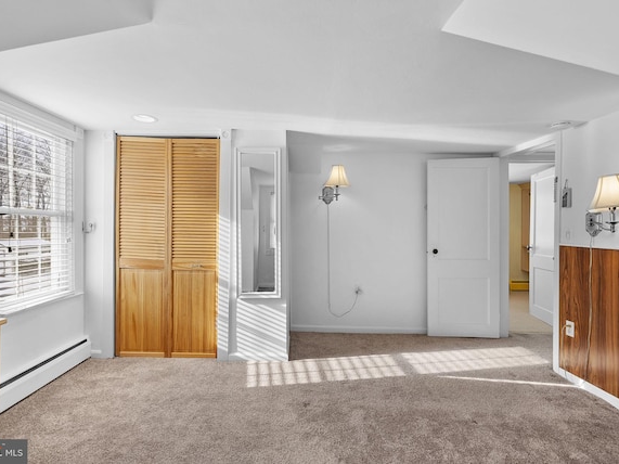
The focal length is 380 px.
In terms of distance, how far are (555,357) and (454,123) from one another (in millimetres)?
2346

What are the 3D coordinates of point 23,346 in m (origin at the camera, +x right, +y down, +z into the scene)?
(-2.24, 0.89, 2.90)

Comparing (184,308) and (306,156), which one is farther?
(306,156)

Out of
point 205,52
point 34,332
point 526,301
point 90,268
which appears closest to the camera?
point 205,52

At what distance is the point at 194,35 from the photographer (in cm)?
183

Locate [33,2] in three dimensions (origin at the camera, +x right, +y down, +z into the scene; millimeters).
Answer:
(-1130, -937, 1516)

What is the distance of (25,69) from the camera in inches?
88.8

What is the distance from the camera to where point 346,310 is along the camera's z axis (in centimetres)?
482

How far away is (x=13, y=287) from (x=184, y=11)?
252cm

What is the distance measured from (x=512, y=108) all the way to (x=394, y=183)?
192 centimetres

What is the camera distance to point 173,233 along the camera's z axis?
3.76 meters

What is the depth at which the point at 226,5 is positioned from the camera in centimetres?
158

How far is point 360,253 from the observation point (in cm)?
483

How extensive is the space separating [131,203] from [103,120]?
0.81m

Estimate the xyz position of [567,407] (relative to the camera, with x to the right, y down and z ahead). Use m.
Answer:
(1.92, 1.30, 2.87)

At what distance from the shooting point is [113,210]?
371 cm

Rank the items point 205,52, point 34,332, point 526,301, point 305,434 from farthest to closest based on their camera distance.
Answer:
1. point 526,301
2. point 34,332
3. point 305,434
4. point 205,52

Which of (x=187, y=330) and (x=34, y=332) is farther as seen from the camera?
(x=187, y=330)

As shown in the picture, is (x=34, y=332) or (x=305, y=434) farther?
(x=34, y=332)

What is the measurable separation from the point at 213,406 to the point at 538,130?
12.2 ft

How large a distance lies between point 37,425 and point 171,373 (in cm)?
106

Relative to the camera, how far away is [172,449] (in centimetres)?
221

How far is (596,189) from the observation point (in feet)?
9.54
